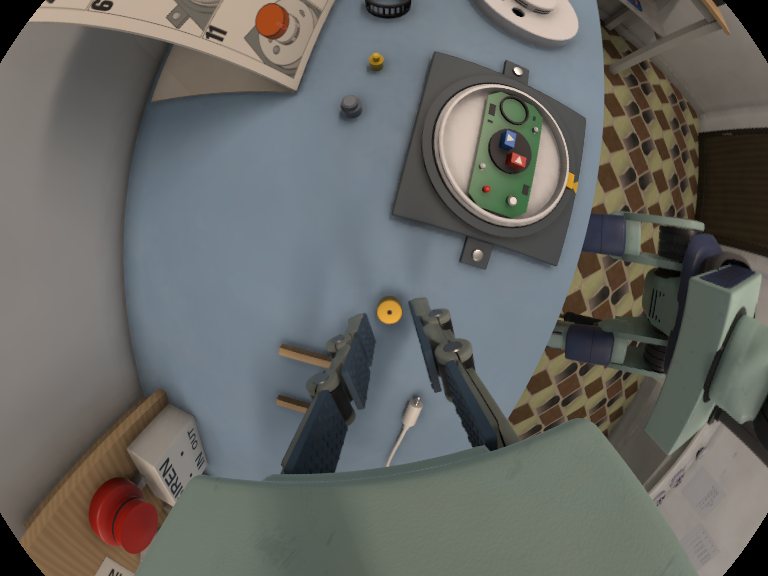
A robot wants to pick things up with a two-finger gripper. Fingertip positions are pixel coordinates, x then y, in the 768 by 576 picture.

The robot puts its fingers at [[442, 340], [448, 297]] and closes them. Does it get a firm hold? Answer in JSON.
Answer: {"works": false, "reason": "misses"}

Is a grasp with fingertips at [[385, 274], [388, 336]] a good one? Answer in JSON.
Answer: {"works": true}

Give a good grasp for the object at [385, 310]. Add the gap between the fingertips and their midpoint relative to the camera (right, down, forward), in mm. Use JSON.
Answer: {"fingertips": [[363, 307], [414, 306]], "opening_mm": 42, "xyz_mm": [4, 16, 221]}

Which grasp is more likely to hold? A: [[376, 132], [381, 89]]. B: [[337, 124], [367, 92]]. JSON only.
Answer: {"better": "B", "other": "misses"}

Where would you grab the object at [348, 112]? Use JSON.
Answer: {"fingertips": [[351, 91], [353, 128]]}

